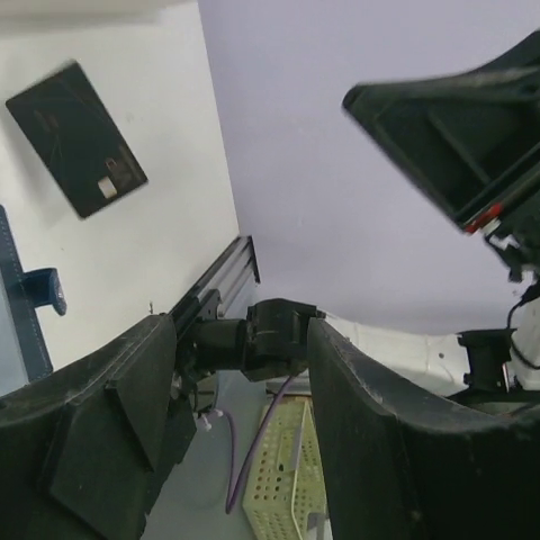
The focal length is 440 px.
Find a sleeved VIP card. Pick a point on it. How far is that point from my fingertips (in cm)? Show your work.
Where the fingertips would meet: pixel (238, 322), depth ~ 15.0 cm
Sleeved VIP card: pixel (61, 115), depth ~ 28.9 cm
Ahead = object depth - fingertip depth = 28.9 - 15.0 = 13.9 cm
Right of the fingertips ~ -12.2 cm
Down from the fingertips ~ -12.1 cm
Straight-line distance = sqrt(ahead**2 + right**2 + down**2) = sqrt(13.9**2 + (-12.2)**2 + (-12.1)**2) = 22.1 cm
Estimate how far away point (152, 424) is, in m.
0.118
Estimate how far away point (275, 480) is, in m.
0.687
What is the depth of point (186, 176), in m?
0.558
